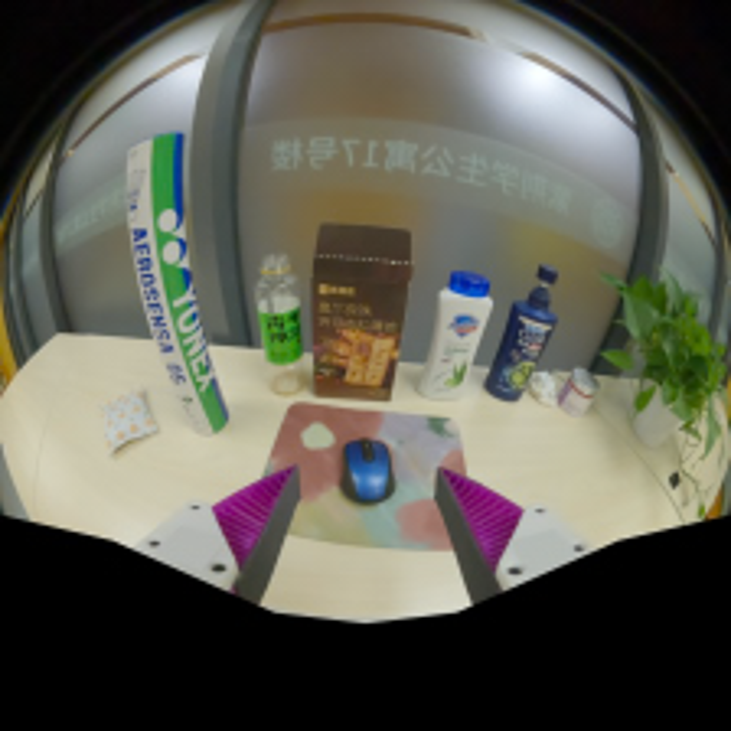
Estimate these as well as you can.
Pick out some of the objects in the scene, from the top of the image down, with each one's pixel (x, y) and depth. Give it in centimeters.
brown cardboard box: [360, 272], 32.2 cm
white bottle blue cap: [471, 285], 34.2 cm
clear plastic bottle: [275, 295], 34.8 cm
dark blue pump bottle: [530, 327], 37.6 cm
floral mouse pad: [311, 438], 37.6 cm
blue computer mouse: [367, 468], 31.0 cm

